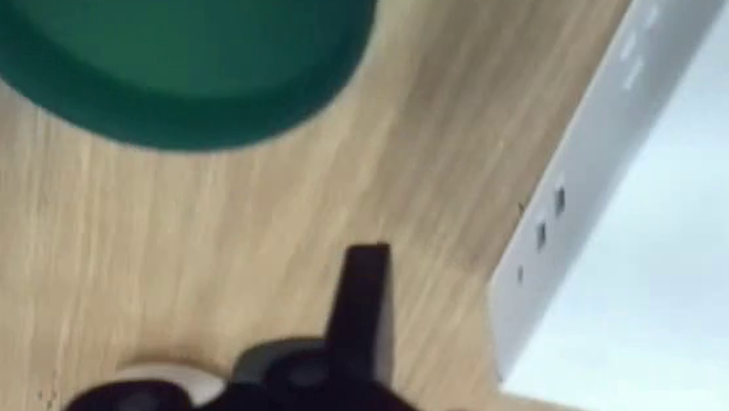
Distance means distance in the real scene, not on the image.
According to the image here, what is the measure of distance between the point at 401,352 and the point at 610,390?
11.0 cm

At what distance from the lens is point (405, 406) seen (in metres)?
0.108

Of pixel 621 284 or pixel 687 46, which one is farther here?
pixel 621 284

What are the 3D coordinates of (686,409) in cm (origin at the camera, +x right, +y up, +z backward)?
(9.8, -6.2, -28.6)

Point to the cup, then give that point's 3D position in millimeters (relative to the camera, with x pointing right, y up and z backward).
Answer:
(148,17), at (-51, 45, -236)

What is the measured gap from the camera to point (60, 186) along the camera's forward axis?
330 millimetres

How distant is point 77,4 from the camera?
0.755 ft

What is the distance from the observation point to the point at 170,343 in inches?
15.02

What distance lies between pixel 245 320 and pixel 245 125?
162mm

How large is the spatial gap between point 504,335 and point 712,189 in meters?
0.093

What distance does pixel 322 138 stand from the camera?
11.94 inches

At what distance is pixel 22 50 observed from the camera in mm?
221

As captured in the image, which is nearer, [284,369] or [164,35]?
[284,369]

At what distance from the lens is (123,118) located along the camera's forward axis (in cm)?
22.5

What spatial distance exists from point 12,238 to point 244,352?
0.305 ft

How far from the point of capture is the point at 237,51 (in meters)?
0.232

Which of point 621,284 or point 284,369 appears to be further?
point 621,284

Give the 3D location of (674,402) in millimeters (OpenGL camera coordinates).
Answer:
(94, -60, -284)
